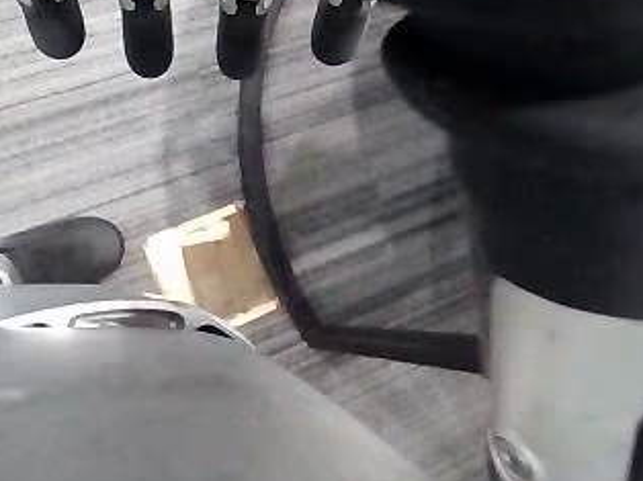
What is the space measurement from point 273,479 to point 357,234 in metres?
0.548

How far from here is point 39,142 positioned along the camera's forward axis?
0.510 metres

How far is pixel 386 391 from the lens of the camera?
24.17 inches

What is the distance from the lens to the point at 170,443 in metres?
0.108

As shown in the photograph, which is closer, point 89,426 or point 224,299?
point 89,426

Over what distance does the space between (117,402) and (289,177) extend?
0.509 metres

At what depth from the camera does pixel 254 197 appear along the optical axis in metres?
0.592

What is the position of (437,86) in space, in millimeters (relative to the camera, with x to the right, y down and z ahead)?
(12, -17, 69)

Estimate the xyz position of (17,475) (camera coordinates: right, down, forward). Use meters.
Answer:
(-0.050, 0.039, 0.097)

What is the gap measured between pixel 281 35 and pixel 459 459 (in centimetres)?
45.6

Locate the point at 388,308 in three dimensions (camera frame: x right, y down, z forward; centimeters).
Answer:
(6.5, 6.8, 65.4)

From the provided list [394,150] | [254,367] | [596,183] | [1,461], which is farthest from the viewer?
[394,150]

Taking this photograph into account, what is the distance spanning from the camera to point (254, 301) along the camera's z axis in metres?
0.587

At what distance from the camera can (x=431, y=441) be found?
0.636 metres

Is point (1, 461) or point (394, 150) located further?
point (394, 150)

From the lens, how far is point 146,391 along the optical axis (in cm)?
12.6

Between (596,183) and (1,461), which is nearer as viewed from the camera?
(596,183)

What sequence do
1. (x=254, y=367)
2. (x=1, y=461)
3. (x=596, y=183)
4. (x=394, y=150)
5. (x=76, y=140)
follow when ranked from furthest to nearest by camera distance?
(x=394, y=150), (x=76, y=140), (x=254, y=367), (x=1, y=461), (x=596, y=183)

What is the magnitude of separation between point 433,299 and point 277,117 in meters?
0.248

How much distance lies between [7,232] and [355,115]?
0.363m

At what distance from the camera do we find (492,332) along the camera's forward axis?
0.293 feet

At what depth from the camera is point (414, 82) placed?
0.237 feet
